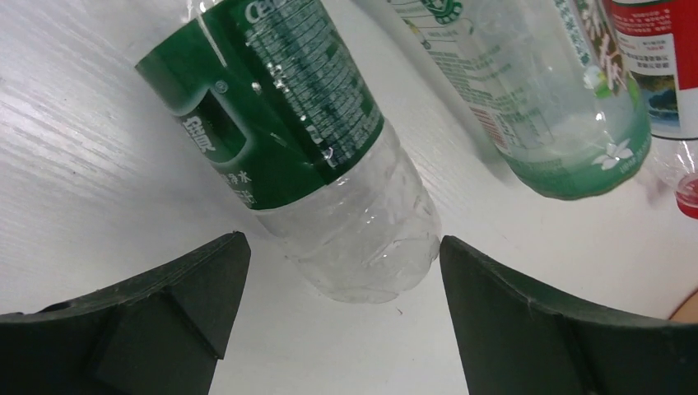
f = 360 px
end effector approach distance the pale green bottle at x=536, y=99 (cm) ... 3.9
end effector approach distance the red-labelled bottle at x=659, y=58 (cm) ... 9.5
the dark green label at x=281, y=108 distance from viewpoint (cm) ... 10.1
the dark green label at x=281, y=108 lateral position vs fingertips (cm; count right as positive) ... -1.6
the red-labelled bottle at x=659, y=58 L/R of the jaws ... right
